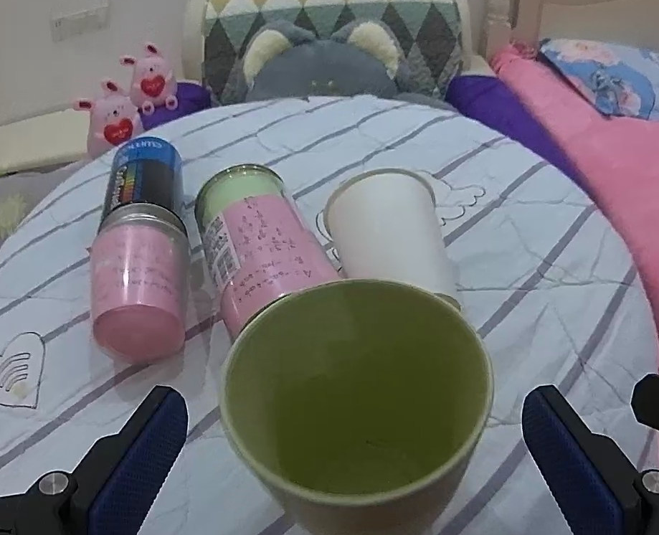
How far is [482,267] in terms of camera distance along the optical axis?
0.287m

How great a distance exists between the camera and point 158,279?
9.11 inches

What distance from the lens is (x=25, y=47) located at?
44.67 inches

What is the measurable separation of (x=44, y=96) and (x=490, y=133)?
1.544 metres

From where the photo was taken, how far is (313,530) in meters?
0.125

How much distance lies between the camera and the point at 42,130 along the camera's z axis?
3.961 ft

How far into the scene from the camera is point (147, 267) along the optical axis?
0.233 meters

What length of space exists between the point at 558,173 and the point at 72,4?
1.454m

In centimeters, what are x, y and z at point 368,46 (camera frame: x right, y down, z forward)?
(8.5, -49.9, 91.2)

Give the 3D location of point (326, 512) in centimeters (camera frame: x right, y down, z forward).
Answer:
(-0.1, 6.2, 10.0)

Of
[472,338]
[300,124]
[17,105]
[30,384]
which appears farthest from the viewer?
[17,105]

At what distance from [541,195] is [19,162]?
4.402 ft

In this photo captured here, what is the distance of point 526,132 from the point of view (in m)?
0.753

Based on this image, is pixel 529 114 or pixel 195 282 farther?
pixel 529 114

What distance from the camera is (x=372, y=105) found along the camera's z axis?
1.628 feet

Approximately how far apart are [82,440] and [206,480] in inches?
3.09

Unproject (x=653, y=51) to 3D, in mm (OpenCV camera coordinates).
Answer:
(1030, -698, 1010)

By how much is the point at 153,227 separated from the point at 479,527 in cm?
23.9

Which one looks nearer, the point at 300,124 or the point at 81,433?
the point at 81,433

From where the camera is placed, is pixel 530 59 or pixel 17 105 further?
pixel 17 105

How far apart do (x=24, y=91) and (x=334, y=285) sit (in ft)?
5.603

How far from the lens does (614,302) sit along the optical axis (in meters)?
0.254

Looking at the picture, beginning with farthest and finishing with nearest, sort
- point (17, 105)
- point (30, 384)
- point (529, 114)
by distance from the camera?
point (17, 105) → point (529, 114) → point (30, 384)
